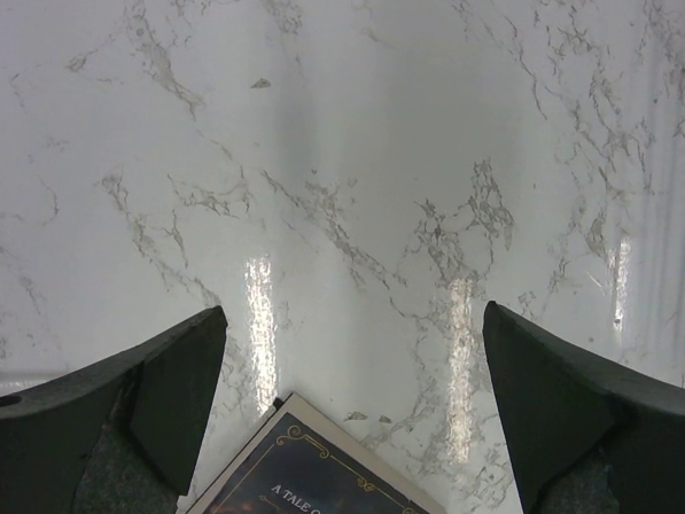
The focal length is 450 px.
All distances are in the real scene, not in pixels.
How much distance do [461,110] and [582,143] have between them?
0.085m

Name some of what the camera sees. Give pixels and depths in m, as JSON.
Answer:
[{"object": "dark book", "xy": [318, 489], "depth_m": 0.293}]

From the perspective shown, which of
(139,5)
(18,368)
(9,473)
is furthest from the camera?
(18,368)

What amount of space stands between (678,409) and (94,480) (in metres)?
0.094

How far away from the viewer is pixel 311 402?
0.309 m

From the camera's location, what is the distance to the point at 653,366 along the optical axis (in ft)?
1.032

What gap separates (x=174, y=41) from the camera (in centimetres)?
27.9

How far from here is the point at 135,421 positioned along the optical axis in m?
0.090

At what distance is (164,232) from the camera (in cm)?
29.2

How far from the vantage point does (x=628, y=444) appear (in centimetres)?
6.8

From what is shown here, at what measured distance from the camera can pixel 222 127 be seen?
0.286 metres

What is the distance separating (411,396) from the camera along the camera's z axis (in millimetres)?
311

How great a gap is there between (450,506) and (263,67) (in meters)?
0.330

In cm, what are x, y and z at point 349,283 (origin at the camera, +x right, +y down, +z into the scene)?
(0.5, 1.8, 30.1)

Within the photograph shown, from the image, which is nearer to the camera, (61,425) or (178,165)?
(61,425)

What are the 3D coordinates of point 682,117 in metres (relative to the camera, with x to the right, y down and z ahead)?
(0.230, -0.094, 0.294)

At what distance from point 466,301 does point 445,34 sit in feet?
0.570
